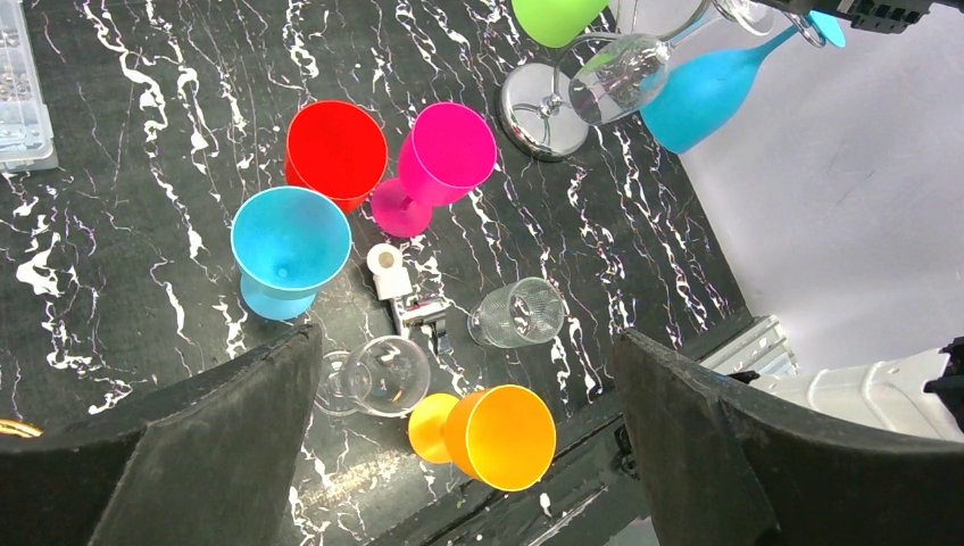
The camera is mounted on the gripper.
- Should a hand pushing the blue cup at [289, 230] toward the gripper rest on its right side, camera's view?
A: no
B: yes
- A
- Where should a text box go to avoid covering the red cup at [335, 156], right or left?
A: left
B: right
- B
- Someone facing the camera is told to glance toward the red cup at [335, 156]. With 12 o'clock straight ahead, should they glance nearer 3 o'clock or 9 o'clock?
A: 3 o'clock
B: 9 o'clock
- A
